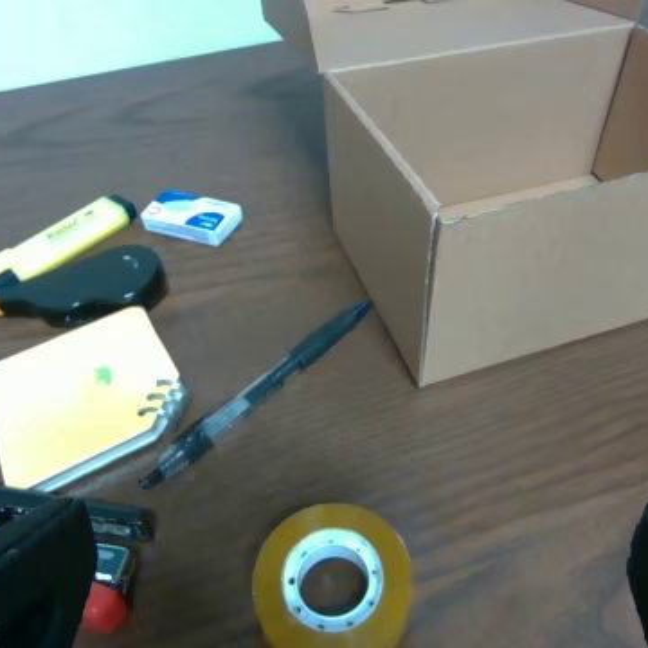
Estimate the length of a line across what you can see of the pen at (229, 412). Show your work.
True size ≈ 14.1 cm
Edge pixels: (141, 487), (360, 303)
Size in pixels = √((360 − 141)² + (487 − 303)²) = 286 px
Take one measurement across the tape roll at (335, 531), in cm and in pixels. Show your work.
True size ≈ 5.4 cm
Edge pixels: (254, 576), (411, 576)
Size in pixels = 411 − 254 = 157 px
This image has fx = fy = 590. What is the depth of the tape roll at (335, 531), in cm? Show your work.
Depth = focal length × true size ÷ size in pixels = 590 × 5.4 ÷ 157 = 20.3 cm
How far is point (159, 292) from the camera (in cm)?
32.1
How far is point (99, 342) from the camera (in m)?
0.29
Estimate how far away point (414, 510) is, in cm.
23.7
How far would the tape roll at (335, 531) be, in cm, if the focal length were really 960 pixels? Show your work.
Depth = focal length × true size ÷ size in pixels = 960 × 5.4 ÷ 157 = 33.0 cm
